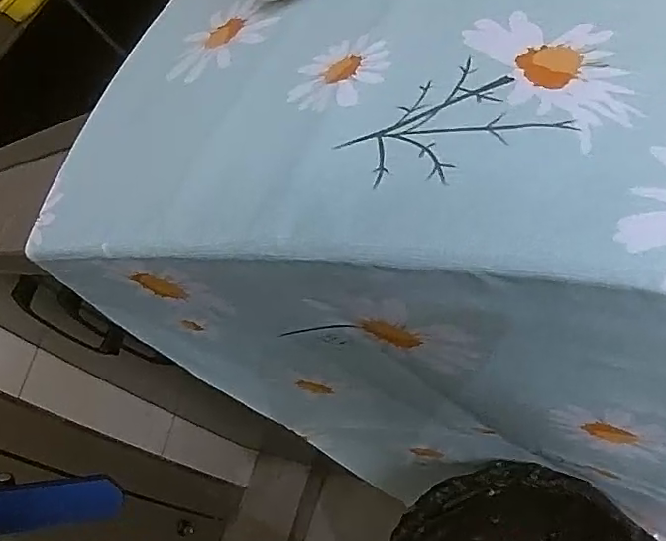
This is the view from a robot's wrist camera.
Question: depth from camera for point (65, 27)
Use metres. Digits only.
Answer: 0.674

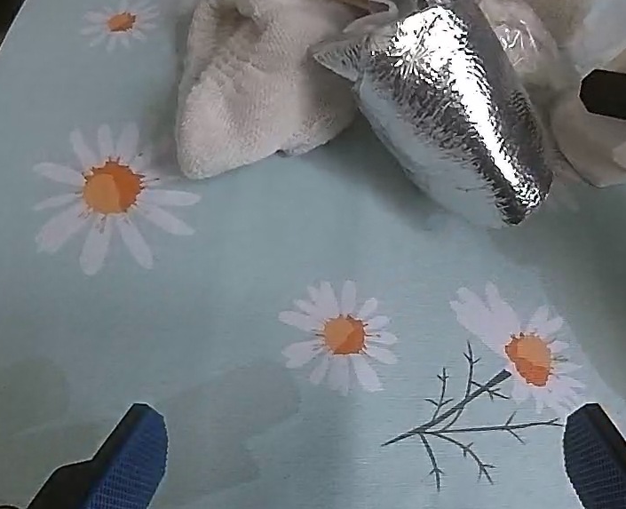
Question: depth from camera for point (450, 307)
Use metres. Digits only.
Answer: 0.202

